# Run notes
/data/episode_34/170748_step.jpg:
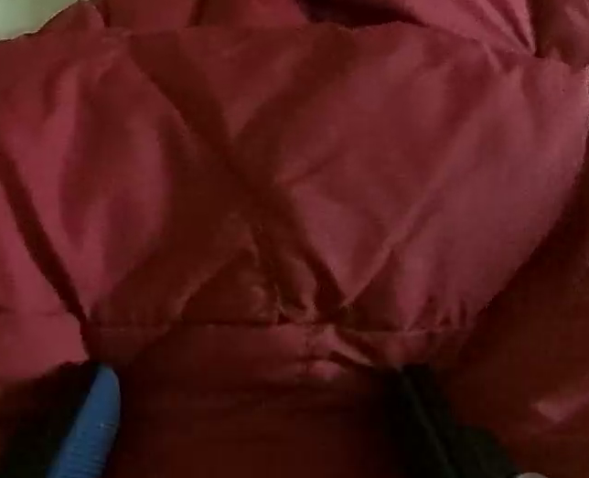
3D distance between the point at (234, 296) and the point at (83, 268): 0.032 m
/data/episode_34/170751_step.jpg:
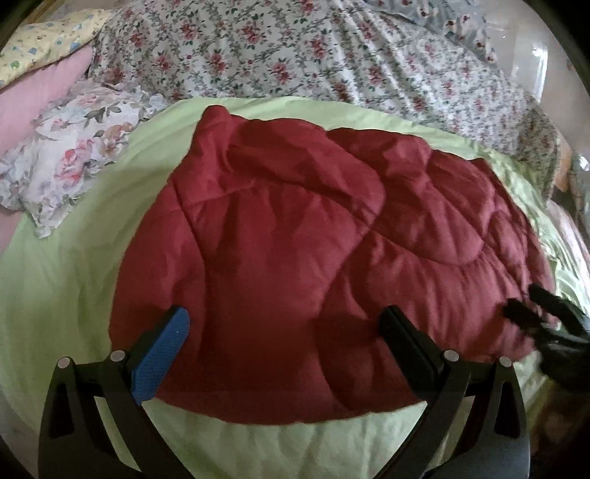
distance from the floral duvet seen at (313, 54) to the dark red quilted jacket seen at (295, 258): 0.477 m
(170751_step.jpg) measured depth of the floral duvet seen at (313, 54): 0.366 m
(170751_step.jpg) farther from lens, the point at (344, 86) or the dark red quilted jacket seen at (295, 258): The point at (344, 86)
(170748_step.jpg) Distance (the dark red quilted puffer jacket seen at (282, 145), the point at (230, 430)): 0.059 m
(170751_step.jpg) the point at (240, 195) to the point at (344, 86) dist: 0.444 m
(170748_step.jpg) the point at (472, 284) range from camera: 0.120 m
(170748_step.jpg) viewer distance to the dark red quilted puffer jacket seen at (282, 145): 0.114 m
